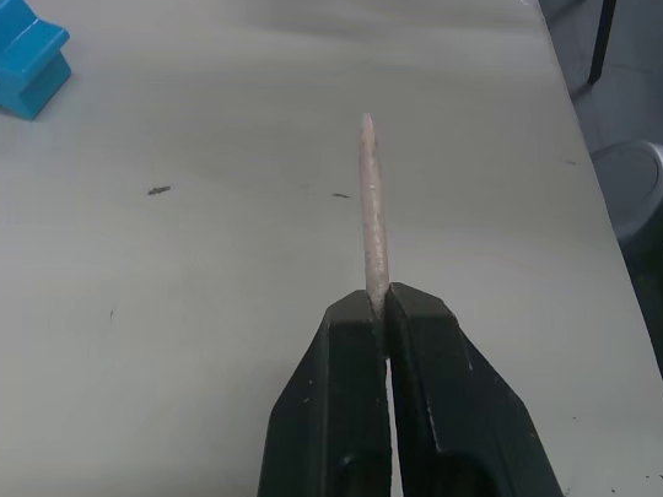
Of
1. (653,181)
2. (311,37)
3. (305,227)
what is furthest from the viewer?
(653,181)

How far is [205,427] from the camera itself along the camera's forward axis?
0.122 metres

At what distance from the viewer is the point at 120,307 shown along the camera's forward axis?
5.46 inches

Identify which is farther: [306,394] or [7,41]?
[7,41]

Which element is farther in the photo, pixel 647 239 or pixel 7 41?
pixel 647 239

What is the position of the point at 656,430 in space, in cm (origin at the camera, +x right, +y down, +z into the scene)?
(9.4, 5.2, 13.5)

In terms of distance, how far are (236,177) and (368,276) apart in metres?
0.088

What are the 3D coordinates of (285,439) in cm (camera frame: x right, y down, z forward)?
(-0.6, 2.5, 6.2)

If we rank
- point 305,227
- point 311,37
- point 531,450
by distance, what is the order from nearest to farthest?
point 531,450
point 305,227
point 311,37

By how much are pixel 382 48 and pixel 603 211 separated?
0.117 meters

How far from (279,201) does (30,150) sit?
0.089 m

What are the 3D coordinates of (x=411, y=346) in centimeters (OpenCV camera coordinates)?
(1.2, 1.5, 7.3)

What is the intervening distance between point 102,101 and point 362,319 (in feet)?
0.511

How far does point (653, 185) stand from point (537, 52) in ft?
0.590

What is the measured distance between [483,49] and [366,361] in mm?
203

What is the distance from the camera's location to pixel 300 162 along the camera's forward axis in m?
0.176

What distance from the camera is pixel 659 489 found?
0.126m

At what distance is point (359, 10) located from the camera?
0.233 metres

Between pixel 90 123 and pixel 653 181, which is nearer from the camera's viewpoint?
pixel 90 123

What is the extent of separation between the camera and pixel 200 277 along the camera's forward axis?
14.6 cm

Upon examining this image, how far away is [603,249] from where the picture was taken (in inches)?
6.67

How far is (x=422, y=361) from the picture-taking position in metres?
0.069

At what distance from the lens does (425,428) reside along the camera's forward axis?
0.197ft
